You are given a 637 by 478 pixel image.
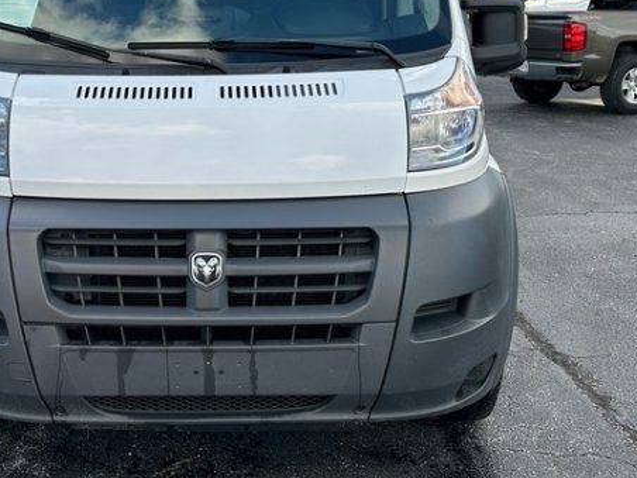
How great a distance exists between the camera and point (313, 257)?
2647 millimetres

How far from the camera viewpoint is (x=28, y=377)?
2593 millimetres

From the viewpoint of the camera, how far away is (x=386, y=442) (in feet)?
11.6

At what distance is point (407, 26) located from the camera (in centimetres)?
313

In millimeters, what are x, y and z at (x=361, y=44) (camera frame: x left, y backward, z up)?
(-147, -2964, 674)

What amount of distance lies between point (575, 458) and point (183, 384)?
165 cm

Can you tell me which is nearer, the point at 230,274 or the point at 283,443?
the point at 230,274

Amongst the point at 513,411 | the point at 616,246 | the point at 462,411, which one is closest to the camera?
the point at 462,411

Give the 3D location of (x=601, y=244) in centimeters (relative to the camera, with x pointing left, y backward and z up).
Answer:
(-194, -637, -2)

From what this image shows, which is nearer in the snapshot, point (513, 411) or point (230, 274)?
point (230, 274)

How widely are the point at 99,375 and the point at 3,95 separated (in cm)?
95

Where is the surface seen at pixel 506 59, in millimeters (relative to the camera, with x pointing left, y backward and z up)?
(-807, -3816, 783)

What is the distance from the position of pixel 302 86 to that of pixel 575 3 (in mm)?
13855

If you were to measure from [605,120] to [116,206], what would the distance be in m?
10.5

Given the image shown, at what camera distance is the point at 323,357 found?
2679mm

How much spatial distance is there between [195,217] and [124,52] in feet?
2.41

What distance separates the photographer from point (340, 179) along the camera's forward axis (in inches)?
105

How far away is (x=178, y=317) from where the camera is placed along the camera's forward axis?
102 inches

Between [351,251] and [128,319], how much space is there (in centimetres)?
71

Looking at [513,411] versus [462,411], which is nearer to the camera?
[462,411]

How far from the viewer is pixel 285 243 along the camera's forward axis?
2626 millimetres

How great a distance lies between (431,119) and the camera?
2803 millimetres

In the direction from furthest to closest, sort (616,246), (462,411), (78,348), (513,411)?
(616,246) > (513,411) > (462,411) > (78,348)
